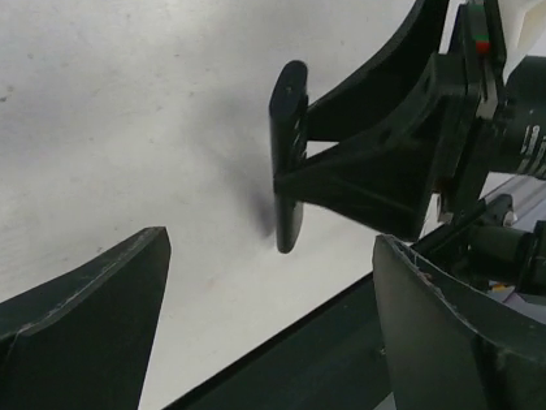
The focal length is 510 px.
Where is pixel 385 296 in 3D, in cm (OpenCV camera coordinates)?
(2.9, 2.4, 13.3)

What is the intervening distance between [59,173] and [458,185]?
203 millimetres

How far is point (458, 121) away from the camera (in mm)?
195

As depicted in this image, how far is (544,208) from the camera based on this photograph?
725 mm

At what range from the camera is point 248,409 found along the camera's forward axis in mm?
393

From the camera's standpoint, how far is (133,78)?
293 mm

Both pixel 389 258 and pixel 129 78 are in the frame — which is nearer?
pixel 389 258

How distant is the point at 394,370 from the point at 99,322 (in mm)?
68

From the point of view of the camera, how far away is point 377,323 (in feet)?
1.600

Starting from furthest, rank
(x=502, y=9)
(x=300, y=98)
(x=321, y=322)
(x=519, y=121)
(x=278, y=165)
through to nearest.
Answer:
(x=321, y=322)
(x=278, y=165)
(x=300, y=98)
(x=519, y=121)
(x=502, y=9)

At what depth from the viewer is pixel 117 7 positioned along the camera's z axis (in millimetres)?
280

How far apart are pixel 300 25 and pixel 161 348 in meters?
0.244

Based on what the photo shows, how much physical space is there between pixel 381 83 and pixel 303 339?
0.769 feet

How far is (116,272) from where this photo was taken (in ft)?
0.358

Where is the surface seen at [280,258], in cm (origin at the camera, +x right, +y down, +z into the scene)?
(0.6, 4.0, 39.2)

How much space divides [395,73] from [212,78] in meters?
0.123

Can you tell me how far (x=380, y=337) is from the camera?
1.618 feet

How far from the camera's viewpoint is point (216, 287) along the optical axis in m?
0.356

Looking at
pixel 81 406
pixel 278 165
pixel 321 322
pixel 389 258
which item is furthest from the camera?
pixel 321 322

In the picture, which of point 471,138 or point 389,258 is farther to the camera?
point 471,138

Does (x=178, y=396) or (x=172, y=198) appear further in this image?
(x=178, y=396)

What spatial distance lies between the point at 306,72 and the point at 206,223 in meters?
0.135

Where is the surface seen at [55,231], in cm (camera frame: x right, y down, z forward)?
(-11.7, 1.4, 27.8)
